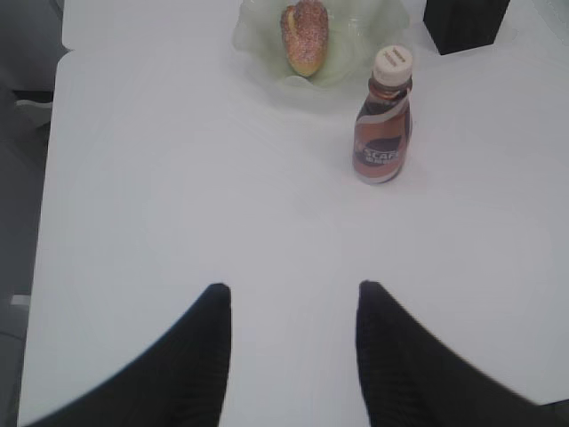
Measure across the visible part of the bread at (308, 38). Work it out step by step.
Real size ~ 5.7 cm
Opposite edges: (282, 38), (327, 38)
Size in the image = 327 - 282 = 45 px
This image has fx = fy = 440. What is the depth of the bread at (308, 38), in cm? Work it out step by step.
Depth = focal length * real size / size in the image = 440 * 5.7 / 45 = 55.7 cm
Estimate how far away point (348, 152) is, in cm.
51.8
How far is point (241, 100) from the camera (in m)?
0.574
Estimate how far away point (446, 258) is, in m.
0.445
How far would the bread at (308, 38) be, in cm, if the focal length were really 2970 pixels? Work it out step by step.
Depth = focal length * real size / size in the image = 2970 * 5.7 / 45 = 376.2 cm
